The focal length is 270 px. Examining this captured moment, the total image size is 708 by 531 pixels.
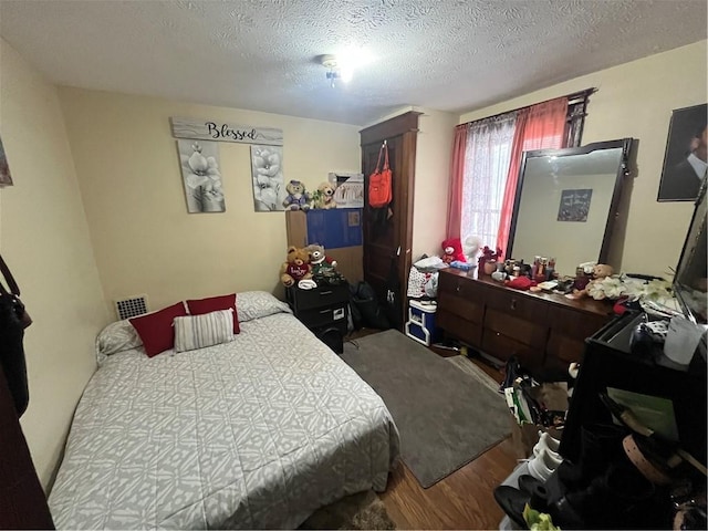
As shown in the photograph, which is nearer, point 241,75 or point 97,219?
point 241,75

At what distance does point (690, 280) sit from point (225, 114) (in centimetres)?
295

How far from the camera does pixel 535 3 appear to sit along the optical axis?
1.15 metres

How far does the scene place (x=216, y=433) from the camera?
47.6 inches

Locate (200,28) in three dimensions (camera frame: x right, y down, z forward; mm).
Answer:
(-699, -1082, 1254)

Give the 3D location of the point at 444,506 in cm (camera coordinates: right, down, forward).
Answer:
(43, 116, 133)

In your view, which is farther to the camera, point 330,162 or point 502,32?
point 330,162

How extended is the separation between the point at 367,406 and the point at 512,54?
2.08 meters

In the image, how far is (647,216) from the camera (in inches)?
67.8

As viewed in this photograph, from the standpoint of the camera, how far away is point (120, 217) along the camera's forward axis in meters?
2.15

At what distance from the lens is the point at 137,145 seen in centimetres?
212

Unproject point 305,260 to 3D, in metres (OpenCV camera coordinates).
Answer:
(-0.49, -0.05, 2.78)

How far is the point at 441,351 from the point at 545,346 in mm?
934

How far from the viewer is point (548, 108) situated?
80.3 inches

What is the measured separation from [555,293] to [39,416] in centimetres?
283

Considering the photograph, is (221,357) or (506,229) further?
(506,229)

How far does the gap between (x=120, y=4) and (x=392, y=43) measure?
1180mm

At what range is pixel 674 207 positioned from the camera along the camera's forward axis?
161cm

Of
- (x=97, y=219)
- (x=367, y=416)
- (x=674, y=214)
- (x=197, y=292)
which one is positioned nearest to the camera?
(x=367, y=416)

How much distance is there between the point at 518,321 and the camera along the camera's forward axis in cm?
203

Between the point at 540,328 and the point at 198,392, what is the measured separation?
2180 millimetres

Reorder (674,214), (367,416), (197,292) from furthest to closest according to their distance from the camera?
(197,292) > (674,214) > (367,416)

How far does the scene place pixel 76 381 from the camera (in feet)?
4.96
